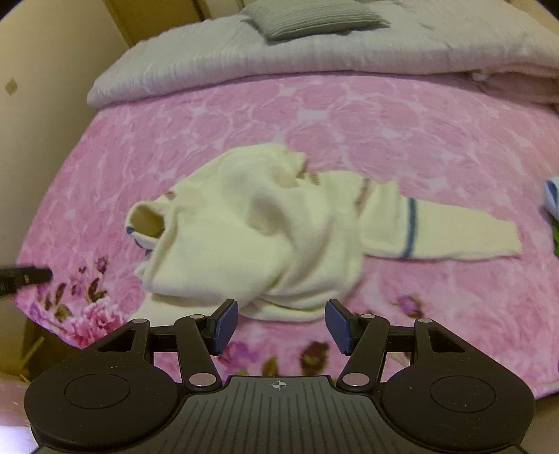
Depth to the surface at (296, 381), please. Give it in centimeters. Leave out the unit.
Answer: 5.8
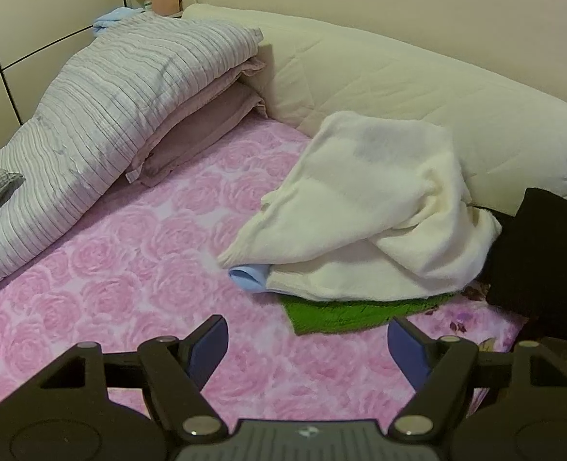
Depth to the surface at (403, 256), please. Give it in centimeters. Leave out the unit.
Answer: 51.9
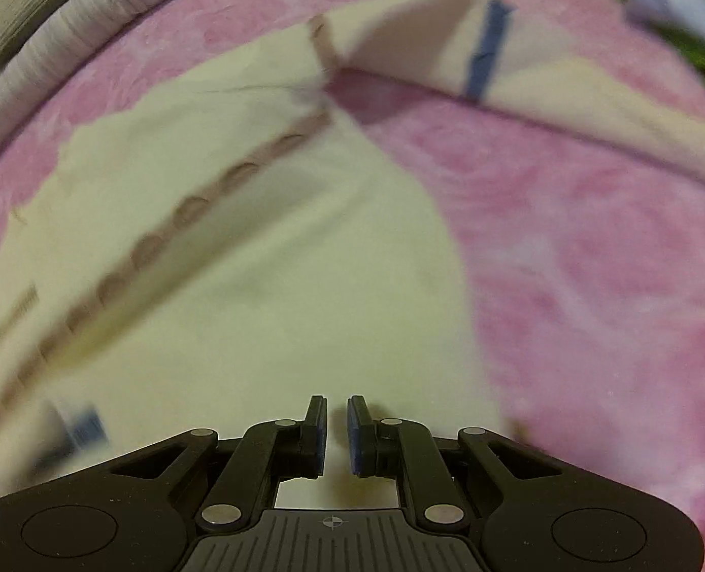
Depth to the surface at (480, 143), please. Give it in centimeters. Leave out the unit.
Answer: 21.0
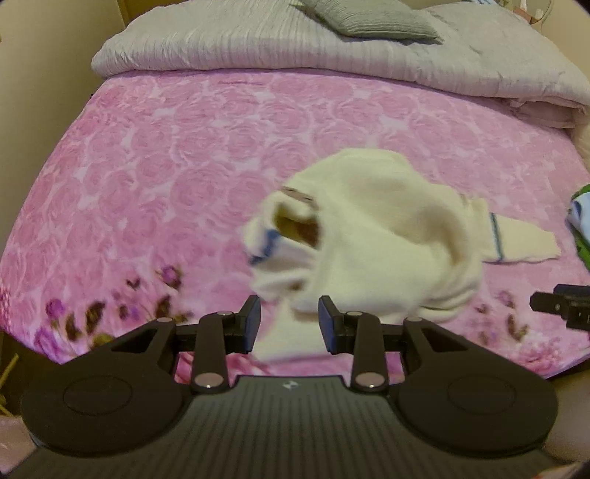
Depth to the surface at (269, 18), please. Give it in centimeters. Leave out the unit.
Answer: 70.4
